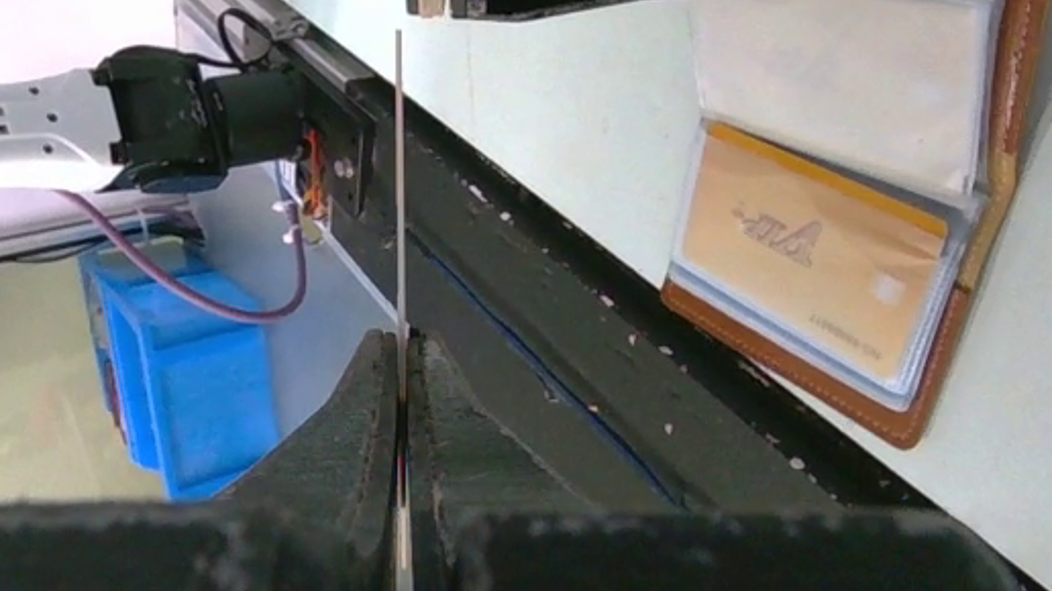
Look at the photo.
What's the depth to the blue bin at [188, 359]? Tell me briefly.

Approximately 765 mm.

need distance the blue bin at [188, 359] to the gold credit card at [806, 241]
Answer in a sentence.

That's roughly 592 mm.

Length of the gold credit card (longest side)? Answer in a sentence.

I'd say 85 mm.

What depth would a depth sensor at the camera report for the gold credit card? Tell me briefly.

Maybe 277 mm.

